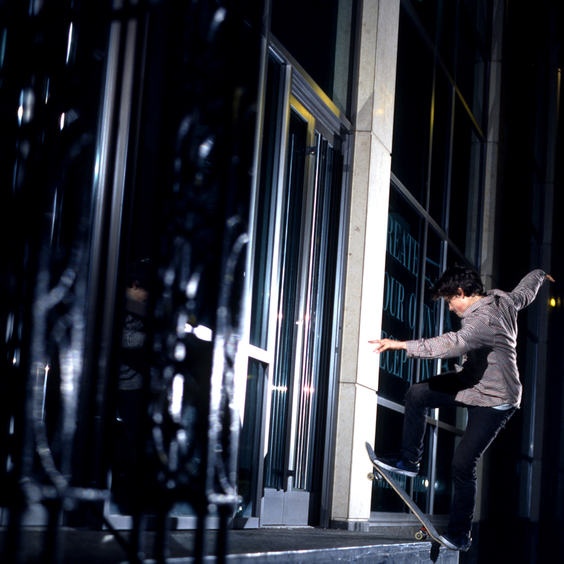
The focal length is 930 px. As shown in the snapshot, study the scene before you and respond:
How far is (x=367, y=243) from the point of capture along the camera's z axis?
843 centimetres

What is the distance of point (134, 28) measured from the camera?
17.0 ft

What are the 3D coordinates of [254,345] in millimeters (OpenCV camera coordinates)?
(-208, 480, 6958)

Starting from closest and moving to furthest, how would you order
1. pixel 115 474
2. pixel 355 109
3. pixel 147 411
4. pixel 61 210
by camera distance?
1. pixel 147 411
2. pixel 61 210
3. pixel 115 474
4. pixel 355 109

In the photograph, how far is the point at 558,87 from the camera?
66.7ft

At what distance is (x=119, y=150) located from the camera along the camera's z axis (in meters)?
5.05

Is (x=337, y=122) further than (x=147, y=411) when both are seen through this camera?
Yes

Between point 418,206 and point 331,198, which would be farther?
point 418,206

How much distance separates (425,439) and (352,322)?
3.74m

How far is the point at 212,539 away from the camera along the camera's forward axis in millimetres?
4603

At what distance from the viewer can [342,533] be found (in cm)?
686

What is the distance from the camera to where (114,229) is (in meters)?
4.90

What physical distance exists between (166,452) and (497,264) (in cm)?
1231

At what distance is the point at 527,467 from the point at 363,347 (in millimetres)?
10337

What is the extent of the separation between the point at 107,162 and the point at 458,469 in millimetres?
3662

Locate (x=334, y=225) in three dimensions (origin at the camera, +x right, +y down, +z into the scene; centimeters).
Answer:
(48, -51, 845)

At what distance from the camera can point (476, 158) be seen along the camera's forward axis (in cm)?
1434

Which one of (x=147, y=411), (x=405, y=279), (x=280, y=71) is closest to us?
(x=147, y=411)

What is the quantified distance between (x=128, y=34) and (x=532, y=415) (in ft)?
46.5

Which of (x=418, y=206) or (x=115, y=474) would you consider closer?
(x=115, y=474)

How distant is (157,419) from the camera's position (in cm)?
283

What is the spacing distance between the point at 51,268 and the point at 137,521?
2.65 ft

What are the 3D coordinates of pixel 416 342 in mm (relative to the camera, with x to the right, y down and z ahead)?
(1023, 464, 7104)
